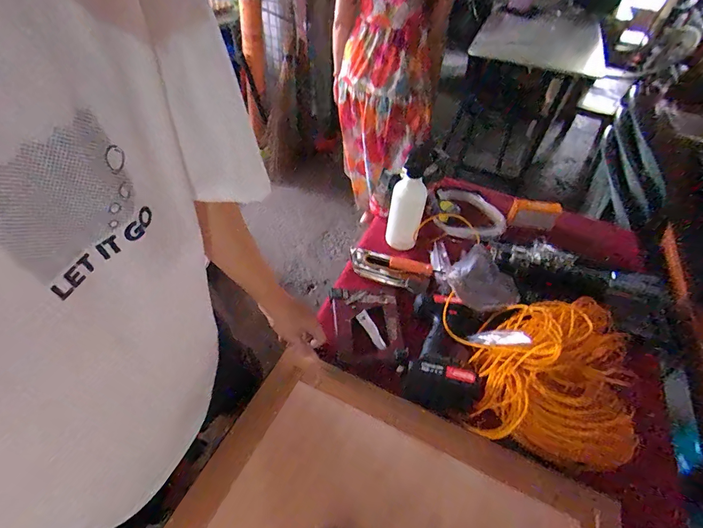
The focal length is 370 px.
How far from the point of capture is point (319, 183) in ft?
6.204

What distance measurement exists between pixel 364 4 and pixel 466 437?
1411 mm

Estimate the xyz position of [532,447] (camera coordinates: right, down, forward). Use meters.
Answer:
(0.265, 0.267, 0.538)

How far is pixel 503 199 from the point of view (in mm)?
958

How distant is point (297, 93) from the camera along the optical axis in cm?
202.6

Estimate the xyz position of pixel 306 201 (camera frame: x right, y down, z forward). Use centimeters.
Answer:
(-23.3, -32.6, 191.2)

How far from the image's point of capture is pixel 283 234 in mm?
1928

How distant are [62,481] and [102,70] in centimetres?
32.4

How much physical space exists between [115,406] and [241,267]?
264 millimetres

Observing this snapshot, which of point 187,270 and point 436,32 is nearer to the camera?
point 187,270

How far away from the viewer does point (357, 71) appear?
141.9cm

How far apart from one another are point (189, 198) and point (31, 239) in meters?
0.114

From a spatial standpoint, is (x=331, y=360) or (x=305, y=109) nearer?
(x=331, y=360)

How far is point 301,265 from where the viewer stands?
187.2cm

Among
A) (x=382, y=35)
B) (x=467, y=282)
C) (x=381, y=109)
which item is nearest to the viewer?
(x=467, y=282)

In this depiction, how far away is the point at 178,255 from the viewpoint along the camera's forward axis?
0.308m

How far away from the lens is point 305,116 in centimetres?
196.7

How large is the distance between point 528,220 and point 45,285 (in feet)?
3.128

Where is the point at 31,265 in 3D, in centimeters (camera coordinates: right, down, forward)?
(-17.3, 0.1, 19.9)

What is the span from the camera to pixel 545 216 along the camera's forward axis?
35.40 inches

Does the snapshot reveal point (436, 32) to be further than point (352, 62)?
No

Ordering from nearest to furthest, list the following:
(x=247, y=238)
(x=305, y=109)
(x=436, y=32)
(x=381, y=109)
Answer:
(x=247, y=238), (x=436, y=32), (x=381, y=109), (x=305, y=109)

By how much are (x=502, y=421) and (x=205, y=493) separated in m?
0.459
